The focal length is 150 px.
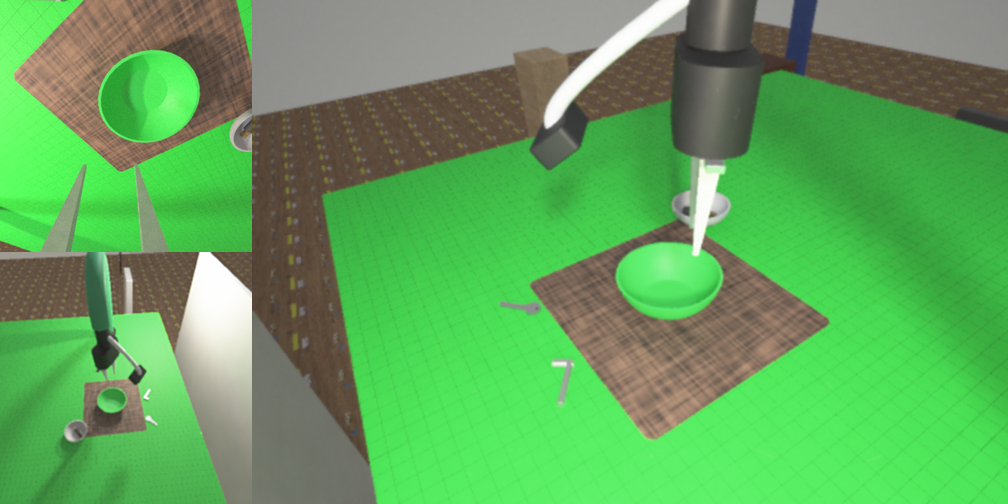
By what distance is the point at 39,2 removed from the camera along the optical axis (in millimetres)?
160

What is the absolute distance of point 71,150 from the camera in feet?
0.920

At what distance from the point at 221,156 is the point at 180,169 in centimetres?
7.7

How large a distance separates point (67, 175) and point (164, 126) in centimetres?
22.9

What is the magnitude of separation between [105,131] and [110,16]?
15.7cm

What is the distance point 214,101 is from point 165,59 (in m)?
0.111

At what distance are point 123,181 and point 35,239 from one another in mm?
430

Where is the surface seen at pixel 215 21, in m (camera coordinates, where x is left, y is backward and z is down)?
(-0.098, -0.173, -0.115)

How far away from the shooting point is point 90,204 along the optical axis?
385 millimetres

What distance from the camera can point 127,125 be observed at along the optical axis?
0.223 metres

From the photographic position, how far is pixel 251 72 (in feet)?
0.674

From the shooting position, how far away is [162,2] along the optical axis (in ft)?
0.532

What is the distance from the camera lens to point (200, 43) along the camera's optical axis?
18.5cm

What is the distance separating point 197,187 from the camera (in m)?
0.350

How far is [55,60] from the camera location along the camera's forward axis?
0.631 ft

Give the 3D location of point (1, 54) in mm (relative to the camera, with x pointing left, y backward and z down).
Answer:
(153, -187, -88)

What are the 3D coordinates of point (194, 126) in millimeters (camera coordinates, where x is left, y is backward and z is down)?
(-111, -253, 1)
